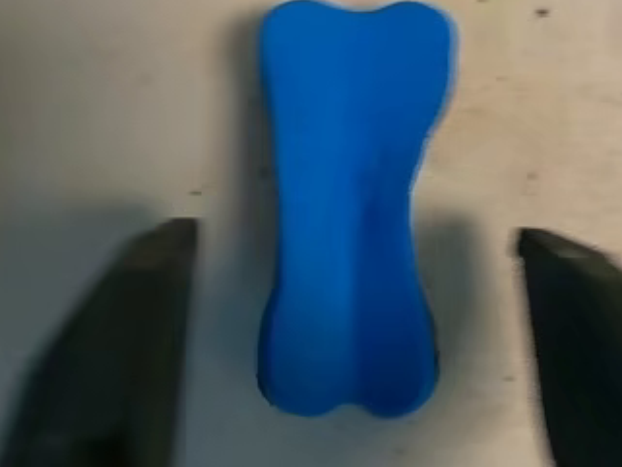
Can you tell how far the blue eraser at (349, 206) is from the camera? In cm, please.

That's 12.9 cm.

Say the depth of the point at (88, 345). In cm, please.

About 8.4 cm from the camera.

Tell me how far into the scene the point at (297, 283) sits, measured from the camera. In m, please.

Around 0.130 m.

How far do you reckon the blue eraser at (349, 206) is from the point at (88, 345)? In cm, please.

Straight line: 5.8 cm.

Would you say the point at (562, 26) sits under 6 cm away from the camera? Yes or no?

no

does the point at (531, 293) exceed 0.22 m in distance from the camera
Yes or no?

no

